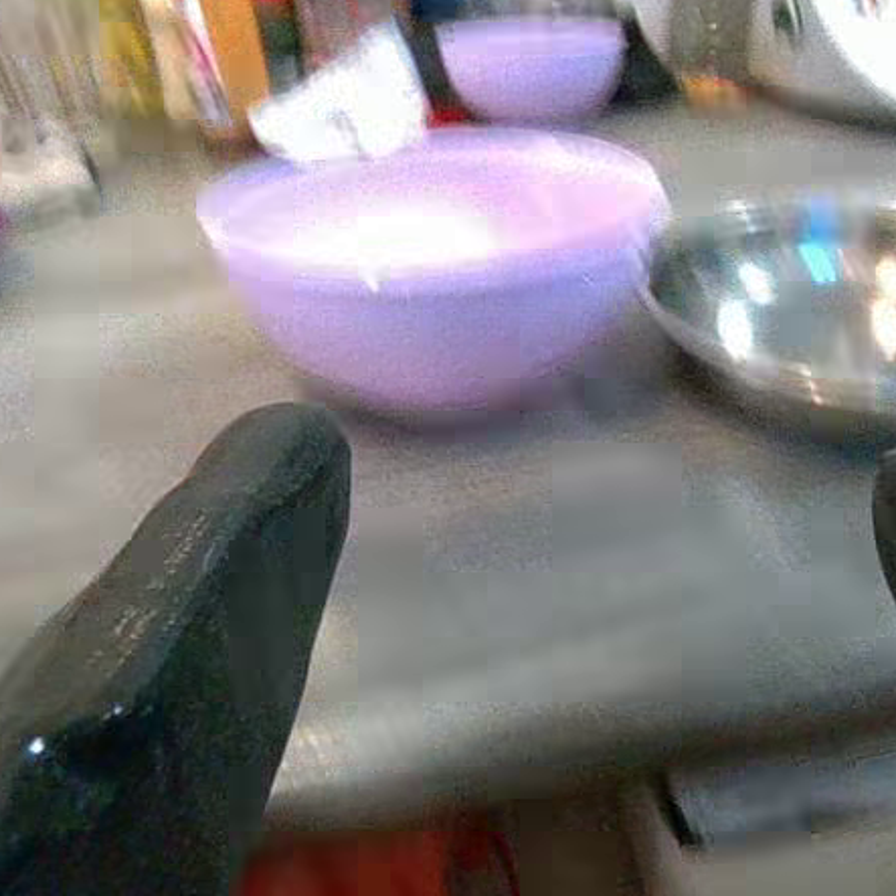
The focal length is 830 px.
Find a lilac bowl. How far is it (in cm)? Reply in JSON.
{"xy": [433, 278], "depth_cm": 20.8}
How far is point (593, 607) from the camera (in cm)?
19.7
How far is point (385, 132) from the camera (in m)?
0.595
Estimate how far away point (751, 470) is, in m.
0.239
